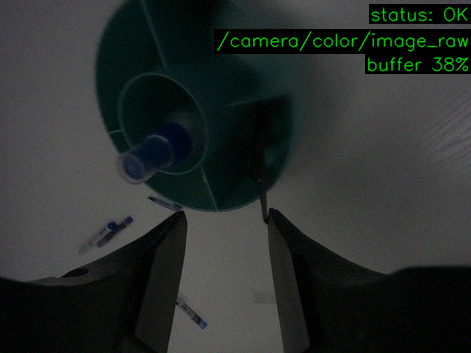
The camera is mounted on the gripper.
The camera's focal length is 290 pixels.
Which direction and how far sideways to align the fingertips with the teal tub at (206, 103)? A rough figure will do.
Left: 1 centimetre.
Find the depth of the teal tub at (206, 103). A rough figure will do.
16 centimetres.
